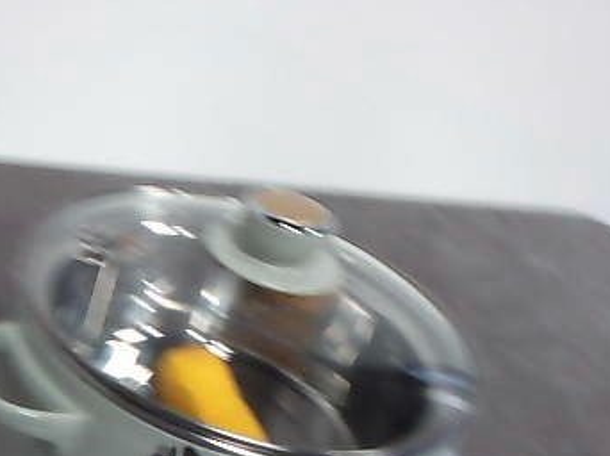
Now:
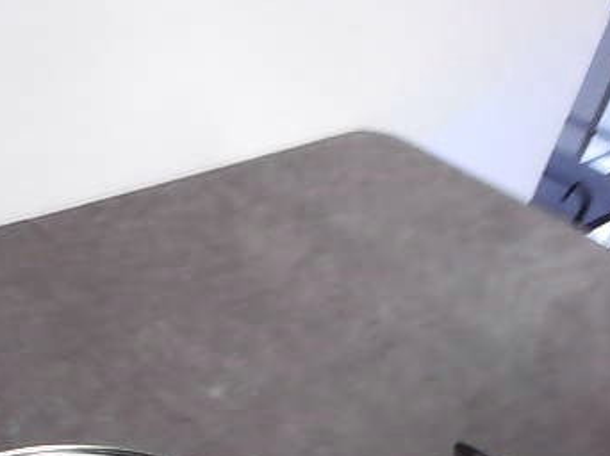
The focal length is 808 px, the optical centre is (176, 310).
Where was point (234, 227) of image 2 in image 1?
[433, 234]
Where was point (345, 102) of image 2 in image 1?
[566, 182]
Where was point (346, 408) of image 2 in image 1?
[490, 360]
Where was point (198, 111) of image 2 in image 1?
[429, 140]
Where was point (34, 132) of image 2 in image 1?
[292, 109]
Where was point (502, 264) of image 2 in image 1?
out of view
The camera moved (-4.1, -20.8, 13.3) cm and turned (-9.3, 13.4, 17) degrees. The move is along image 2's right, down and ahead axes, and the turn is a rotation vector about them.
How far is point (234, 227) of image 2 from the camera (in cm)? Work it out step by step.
Same point in image 1: (433, 234)
Lens distortion: small
With the camera's turn undone = (433, 234) rotated by (9.3, -13.4, -17) degrees = (191, 61)
Shift in y = 61 − 227 = -166 px
Pixels from centre = 61 − 310 = -249 px
Depth = (focal length × move down − pixels from centre × move ahead) ÷ shift = (808 × (-20.8) − (-249) × 13.3) ÷ (-166) = (-16806.4 − (-3311.7)) ÷ (-166) = -13494.7 ÷ (-166) = 81.3 cm
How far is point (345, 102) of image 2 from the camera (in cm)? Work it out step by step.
Same point in image 1: (566, 182)
Lens distortion: small
With the camera's turn undone = (566, 182) rotated by (9.3, -13.4, -17) degrees = (298, -21)
Shift in y = -21 − 102 = -123 px
Pixels from centre = -21 − 310 = -331 px
Depth = (focal length × move down − pixels from centre × move ahead) ÷ shift = (808 × (-20.8) − (-331) × 13.3) ÷ (-123) = (-16806.4 − (-4402.3)) ÷ (-123) = -12404.1 ÷ (-123) = 100.8 cm
